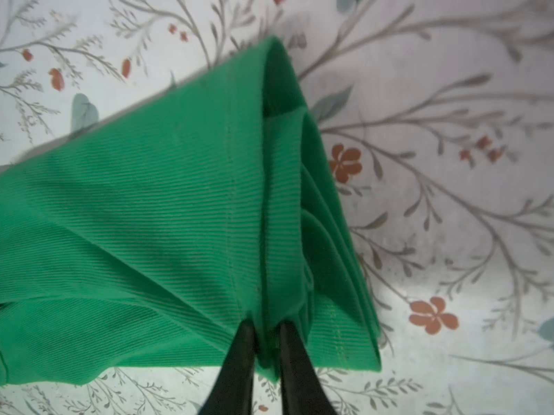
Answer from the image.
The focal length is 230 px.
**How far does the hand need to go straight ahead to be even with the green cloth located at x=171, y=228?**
The green cloth: 0.030 meters.

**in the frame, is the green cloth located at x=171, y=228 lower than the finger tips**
No.

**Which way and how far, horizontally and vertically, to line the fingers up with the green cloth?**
Shift 0.043 meters to the left and 0.029 meters up.

